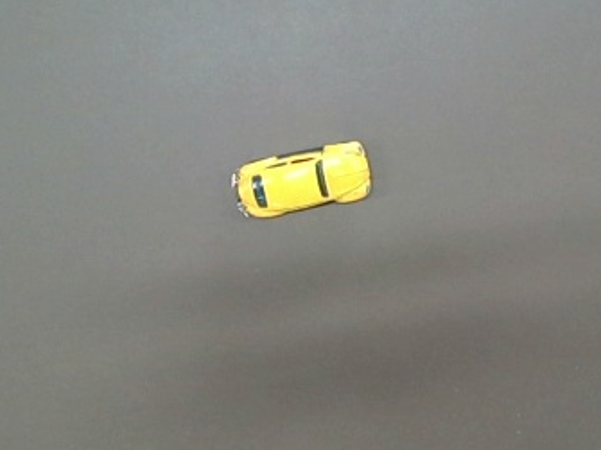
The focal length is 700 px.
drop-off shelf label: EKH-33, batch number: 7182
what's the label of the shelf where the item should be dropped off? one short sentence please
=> it should go to the shelf labeled EKH-33.
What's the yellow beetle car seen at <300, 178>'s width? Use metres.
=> 0.046 m
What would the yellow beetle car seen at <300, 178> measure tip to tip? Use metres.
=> 0.110 m
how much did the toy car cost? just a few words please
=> can't tell from a photo
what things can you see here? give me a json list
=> ["toy car", "gray surface"]
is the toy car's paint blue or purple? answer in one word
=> yellow
